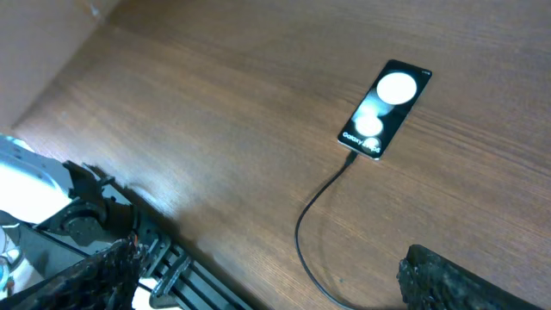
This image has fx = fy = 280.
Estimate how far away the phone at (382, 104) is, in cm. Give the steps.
Real size: about 6.9 cm
Endpoints: (366, 94), (404, 118)
Apparent size = sqrt((404 - 366)^2 + (118 - 94)^2) = 45 px
Distance from the camera = focal length * real size / apparent size = 280 * 6.9 / 45 = 42.9 cm
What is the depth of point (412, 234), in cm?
34.8
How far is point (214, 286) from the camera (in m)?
0.384
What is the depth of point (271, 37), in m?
0.566
